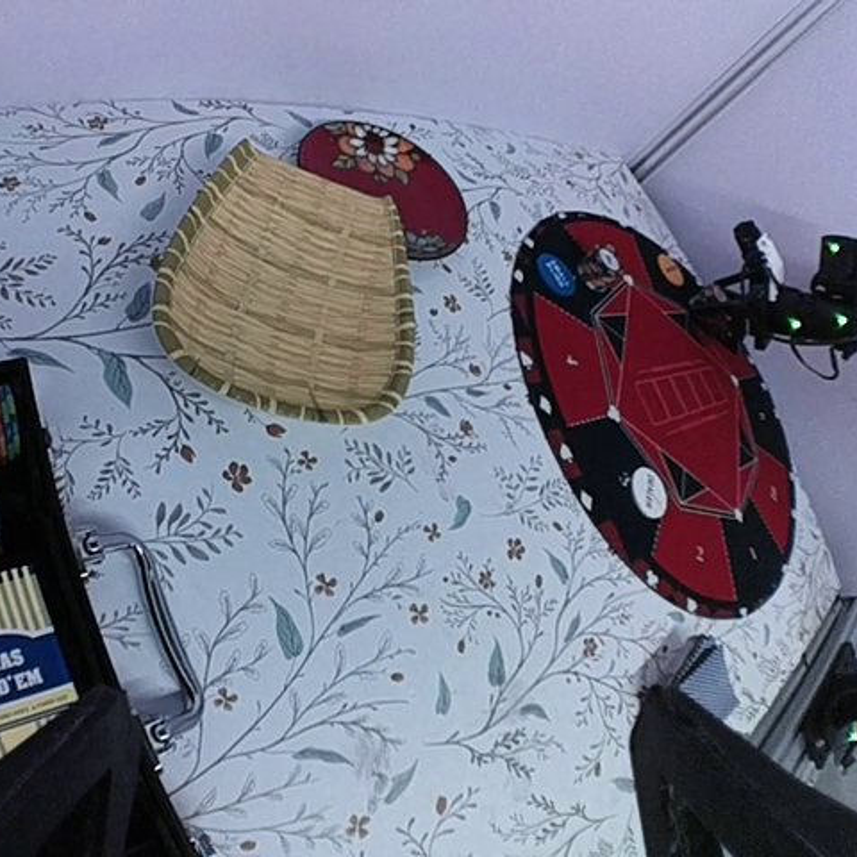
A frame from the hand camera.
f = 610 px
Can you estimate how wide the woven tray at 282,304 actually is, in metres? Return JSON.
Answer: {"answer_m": 0.16}
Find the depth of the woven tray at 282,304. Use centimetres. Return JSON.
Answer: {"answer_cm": 39}
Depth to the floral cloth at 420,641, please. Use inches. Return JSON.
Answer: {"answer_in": 14}
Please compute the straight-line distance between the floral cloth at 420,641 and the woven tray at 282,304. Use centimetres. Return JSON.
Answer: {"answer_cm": 23}
